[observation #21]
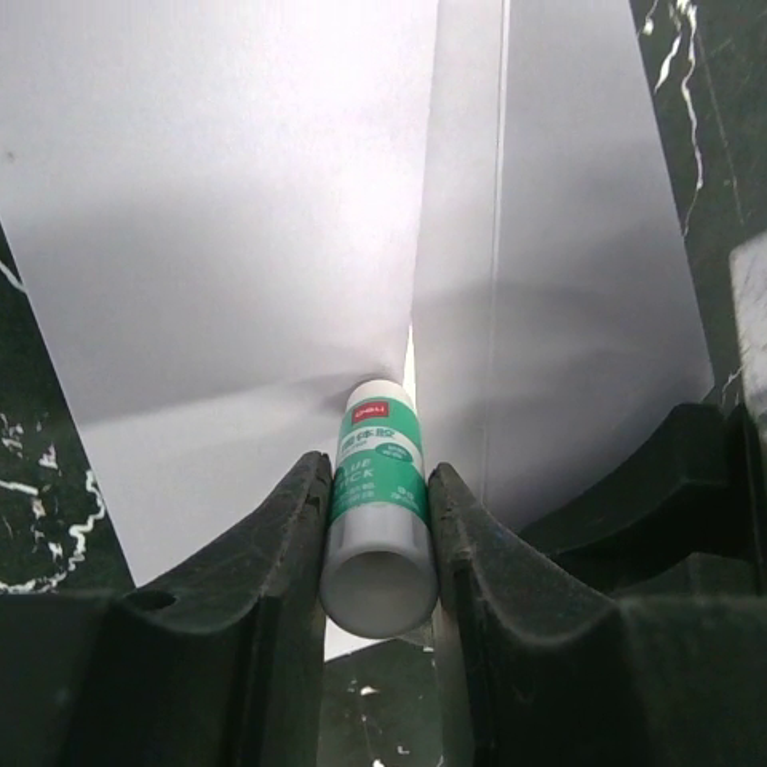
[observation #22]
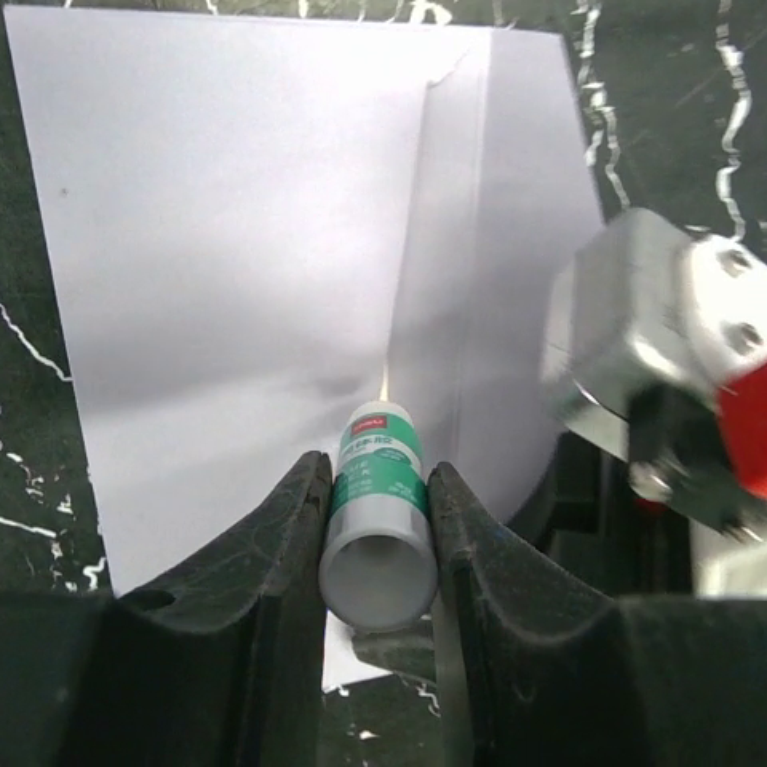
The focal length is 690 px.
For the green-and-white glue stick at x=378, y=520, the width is 1.6 centimeters.
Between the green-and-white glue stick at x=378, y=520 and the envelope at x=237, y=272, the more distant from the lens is the envelope.
